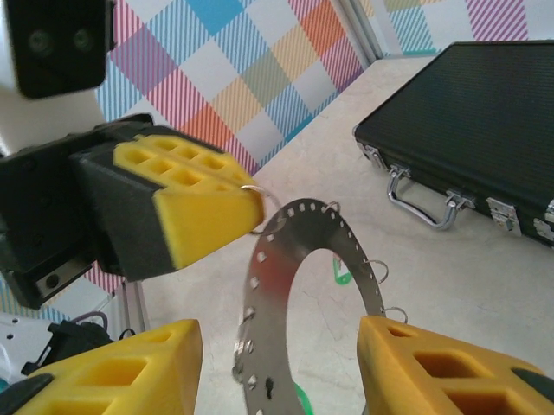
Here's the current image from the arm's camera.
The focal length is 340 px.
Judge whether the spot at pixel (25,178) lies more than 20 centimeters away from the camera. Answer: No
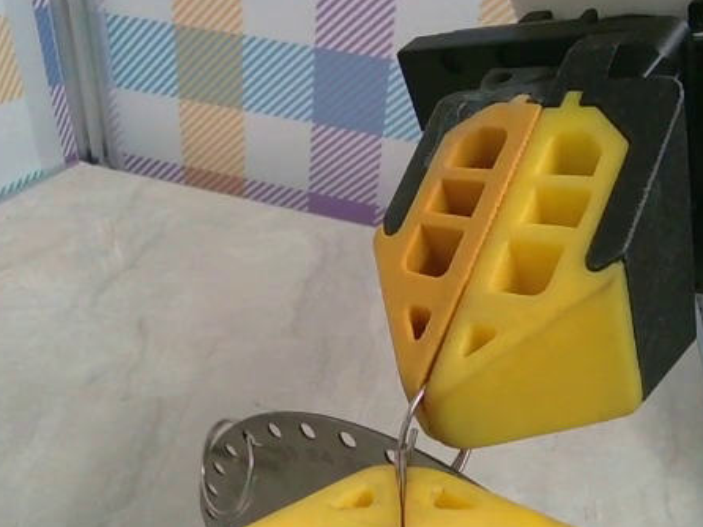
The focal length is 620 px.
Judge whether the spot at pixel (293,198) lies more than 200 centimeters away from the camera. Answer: No
